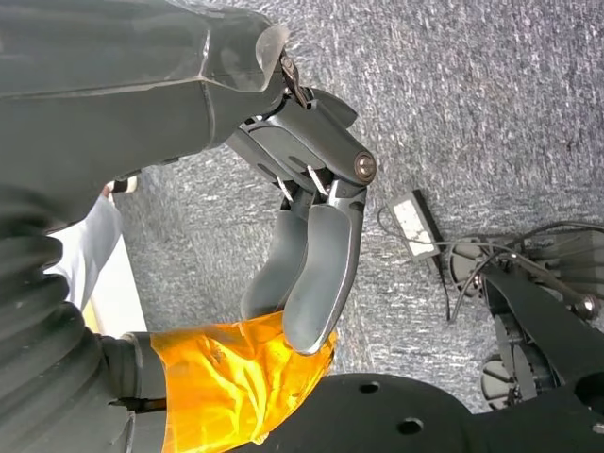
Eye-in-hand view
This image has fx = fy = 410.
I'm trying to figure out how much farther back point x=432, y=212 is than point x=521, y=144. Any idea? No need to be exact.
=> 113 millimetres
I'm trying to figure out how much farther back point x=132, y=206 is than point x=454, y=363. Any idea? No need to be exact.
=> 608 millimetres
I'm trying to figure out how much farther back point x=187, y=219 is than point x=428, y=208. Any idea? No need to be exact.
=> 486 millimetres
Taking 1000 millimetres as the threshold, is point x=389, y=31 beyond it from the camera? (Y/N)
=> N
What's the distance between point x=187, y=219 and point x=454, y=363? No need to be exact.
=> 796 millimetres
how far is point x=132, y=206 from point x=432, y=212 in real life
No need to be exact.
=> 998 millimetres
